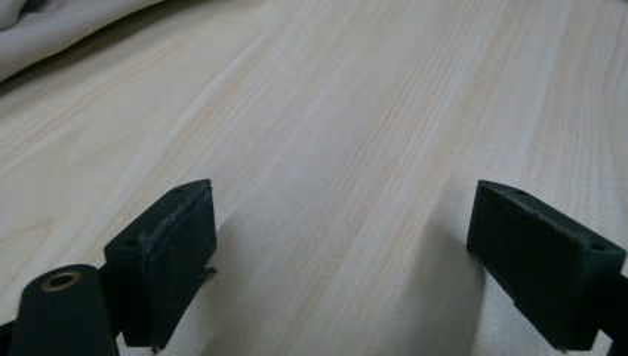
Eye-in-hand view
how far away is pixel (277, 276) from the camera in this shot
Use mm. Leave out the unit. 99
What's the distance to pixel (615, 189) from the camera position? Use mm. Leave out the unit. 114
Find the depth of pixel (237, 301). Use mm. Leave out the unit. 95
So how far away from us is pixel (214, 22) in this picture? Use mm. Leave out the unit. 155
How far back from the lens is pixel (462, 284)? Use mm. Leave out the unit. 98
